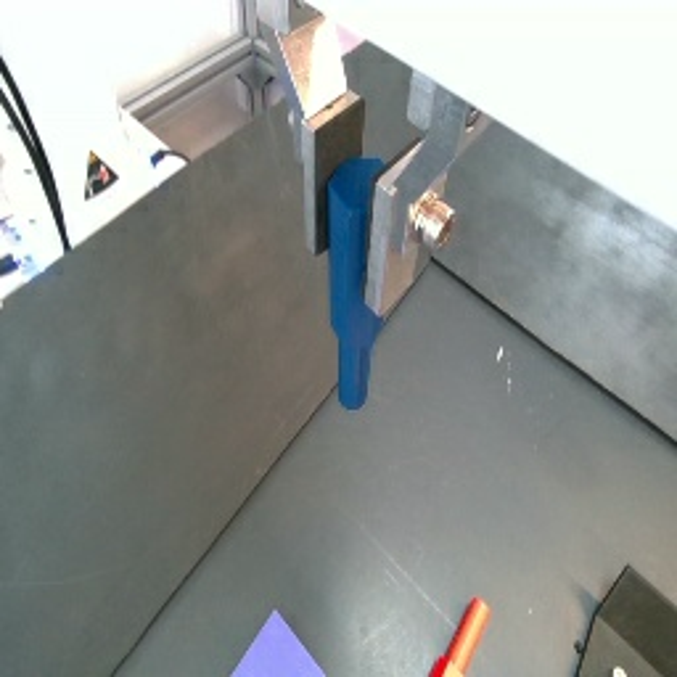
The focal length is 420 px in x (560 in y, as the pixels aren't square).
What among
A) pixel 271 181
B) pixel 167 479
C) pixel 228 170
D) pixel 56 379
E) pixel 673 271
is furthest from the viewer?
pixel 673 271

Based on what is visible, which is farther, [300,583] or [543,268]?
[543,268]

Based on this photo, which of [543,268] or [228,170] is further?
[543,268]

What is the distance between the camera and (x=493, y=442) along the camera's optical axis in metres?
0.415

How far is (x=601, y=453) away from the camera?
0.414m

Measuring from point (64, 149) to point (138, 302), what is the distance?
15.3 centimetres

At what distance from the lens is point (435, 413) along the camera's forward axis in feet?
1.404

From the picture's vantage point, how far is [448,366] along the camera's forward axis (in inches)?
17.99

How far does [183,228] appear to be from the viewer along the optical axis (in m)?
0.335

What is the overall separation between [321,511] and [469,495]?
140 mm

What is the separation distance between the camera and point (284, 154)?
39.2cm

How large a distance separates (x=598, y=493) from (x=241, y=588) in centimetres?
33.9

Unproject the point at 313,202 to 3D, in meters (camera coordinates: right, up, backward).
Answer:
(-0.006, 0.037, -0.146)

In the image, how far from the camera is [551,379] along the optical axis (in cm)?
45.3

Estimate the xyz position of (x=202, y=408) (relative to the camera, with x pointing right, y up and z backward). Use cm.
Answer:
(-10.7, -4.2, -34.5)

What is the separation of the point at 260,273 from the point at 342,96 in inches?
9.76

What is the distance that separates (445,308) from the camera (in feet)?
1.627

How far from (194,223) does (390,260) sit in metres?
0.255

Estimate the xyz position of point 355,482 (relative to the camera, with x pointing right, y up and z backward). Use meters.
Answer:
(0.024, -0.100, -0.390)

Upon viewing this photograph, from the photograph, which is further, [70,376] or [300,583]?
[300,583]

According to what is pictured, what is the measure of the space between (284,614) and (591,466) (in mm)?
313

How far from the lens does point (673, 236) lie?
0.407 meters

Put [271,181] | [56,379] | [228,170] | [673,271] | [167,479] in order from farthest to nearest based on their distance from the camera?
1. [673,271]
2. [271,181]
3. [228,170]
4. [167,479]
5. [56,379]
